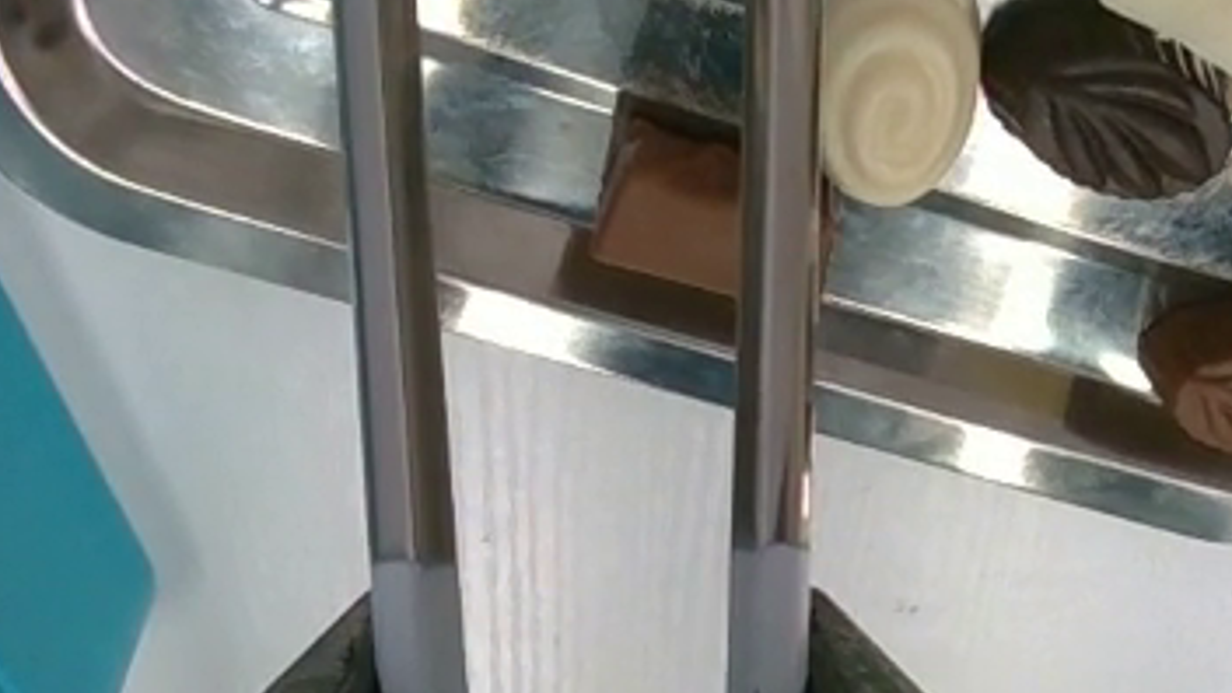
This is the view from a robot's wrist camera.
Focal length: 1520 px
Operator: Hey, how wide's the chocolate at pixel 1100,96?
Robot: Something like 2.2 cm.
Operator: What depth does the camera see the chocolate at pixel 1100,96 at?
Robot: I'd estimate 21.0 cm.
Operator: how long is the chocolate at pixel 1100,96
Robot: It's 3.9 cm long.
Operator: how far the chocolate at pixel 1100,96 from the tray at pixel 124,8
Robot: Around 14.2 cm, point to point.
